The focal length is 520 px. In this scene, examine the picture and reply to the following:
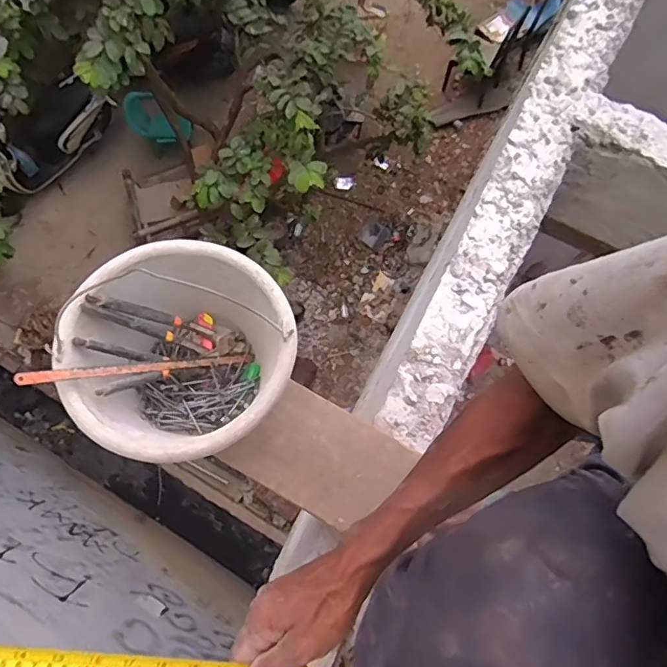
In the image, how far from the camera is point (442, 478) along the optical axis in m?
0.426

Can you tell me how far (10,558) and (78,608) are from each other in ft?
1.317

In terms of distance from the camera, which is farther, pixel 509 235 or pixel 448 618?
pixel 509 235

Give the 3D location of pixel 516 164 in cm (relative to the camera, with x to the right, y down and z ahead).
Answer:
(32.5, -30.1, 94.6)

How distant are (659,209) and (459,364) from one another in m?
0.554

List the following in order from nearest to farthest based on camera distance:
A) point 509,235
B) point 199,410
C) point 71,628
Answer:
point 199,410 → point 509,235 → point 71,628

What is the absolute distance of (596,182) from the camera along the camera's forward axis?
41.73 inches

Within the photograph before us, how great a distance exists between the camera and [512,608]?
29.6cm

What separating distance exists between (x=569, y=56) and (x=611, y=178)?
0.816ft

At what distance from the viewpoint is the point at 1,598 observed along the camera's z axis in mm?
2007

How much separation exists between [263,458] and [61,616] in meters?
2.051

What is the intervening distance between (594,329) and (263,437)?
492mm

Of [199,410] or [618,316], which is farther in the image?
[199,410]

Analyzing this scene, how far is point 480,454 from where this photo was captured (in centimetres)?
41.8

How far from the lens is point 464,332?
85.8 cm

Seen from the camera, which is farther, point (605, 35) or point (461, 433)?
point (605, 35)

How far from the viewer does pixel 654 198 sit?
1025 millimetres

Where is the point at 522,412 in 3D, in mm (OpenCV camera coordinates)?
(145, 61, 405)

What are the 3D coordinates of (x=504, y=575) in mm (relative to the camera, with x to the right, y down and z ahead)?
(103, 146, 316)

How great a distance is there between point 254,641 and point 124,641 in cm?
232.2

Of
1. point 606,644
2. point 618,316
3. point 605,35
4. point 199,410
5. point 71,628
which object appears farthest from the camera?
point 71,628

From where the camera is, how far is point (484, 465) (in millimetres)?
417

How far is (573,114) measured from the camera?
992mm
